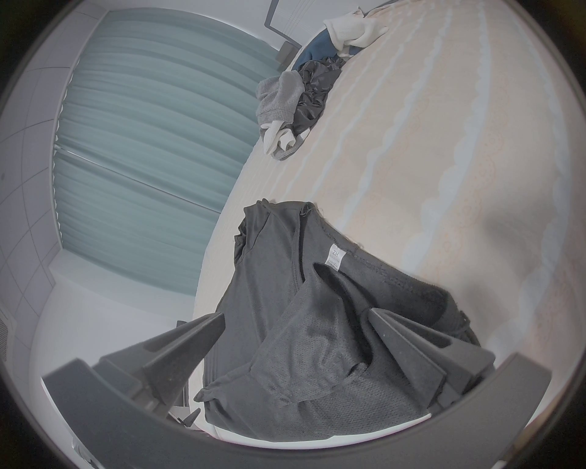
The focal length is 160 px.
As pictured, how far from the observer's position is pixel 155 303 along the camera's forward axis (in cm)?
174.4

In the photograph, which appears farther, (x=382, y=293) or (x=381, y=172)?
(x=381, y=172)

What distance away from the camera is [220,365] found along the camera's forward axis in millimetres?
278

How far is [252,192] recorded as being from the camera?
52.4 cm

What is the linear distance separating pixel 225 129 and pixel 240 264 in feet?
4.67

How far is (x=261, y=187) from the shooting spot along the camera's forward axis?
1.438ft

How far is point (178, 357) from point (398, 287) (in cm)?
12.5

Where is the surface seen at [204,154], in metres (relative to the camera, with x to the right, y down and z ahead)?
(-0.834, -0.747, 1.269)

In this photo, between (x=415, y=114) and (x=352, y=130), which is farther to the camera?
(x=352, y=130)

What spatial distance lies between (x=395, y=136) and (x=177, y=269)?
2542 mm

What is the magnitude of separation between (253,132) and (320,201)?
1479 mm

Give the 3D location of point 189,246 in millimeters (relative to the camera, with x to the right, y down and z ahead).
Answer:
(-1293, 149, 1760)

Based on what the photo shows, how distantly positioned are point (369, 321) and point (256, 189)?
47.8 centimetres

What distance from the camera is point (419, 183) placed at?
0.317 ft

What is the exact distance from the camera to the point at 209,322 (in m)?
0.07

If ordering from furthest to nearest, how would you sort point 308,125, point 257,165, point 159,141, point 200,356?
point 159,141
point 257,165
point 308,125
point 200,356

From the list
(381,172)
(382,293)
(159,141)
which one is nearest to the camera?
(382,293)

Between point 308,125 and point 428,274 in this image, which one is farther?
point 308,125

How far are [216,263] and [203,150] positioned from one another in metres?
1.18

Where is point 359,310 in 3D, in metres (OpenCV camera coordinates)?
(0.047, 0.054, 0.100)

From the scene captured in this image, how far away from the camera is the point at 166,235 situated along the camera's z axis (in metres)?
1.59

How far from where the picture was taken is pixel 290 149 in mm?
324

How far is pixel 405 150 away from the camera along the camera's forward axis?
112mm
